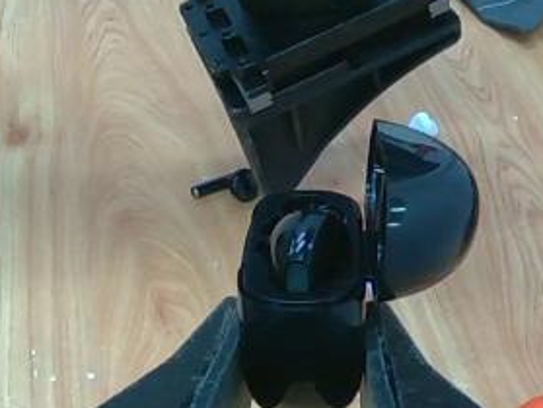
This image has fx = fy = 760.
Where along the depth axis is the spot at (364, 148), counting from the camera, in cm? 41.5 cm
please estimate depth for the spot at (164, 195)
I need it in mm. 380 mm
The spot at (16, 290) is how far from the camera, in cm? 33.6 cm
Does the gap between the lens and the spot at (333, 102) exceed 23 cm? Yes
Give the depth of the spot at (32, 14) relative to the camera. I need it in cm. 45.9 cm
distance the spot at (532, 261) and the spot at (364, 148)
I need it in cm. 10.8 cm
